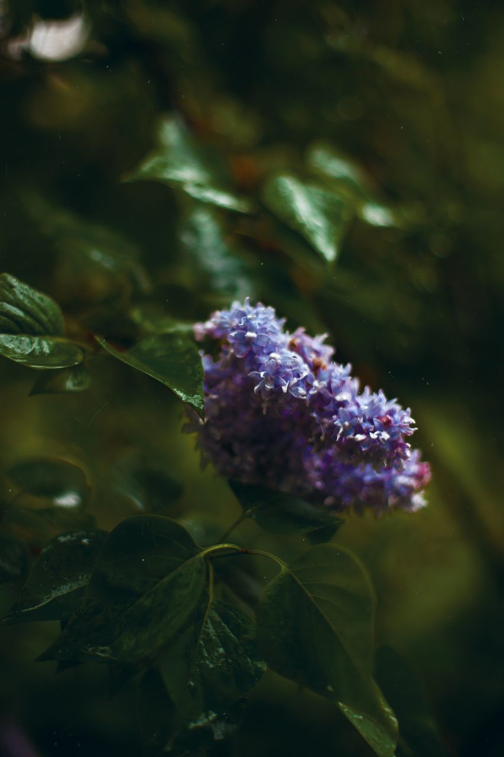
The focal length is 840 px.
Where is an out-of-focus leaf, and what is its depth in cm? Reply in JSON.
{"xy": [135, 594], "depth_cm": 38.1}
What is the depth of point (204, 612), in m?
0.39
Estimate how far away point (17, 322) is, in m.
0.41
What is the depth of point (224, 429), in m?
0.44
